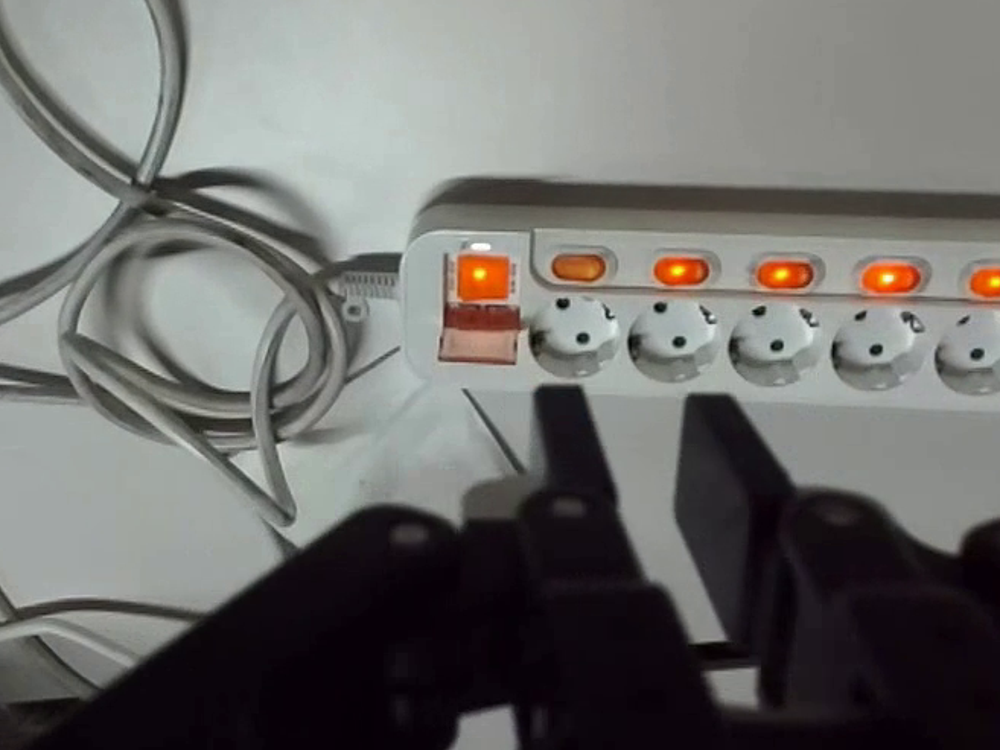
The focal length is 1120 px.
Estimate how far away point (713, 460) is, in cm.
15.4
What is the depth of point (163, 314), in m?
0.532
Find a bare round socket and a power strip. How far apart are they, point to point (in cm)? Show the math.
Bare round socket: pixel (773, 338), depth ≈ 48.1 cm
Power strip: pixel (976, 315), depth ≈ 46.4 cm
Gap in the image plane ≈ 8.0 cm
Depth gap = 48.1 − 46.4 = 1.7 cm
Straight-line distance = √(gap in the image plane² + depth gap²) = √(8.0² + 1.7²) = 8.2 cm
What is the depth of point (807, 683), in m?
0.122
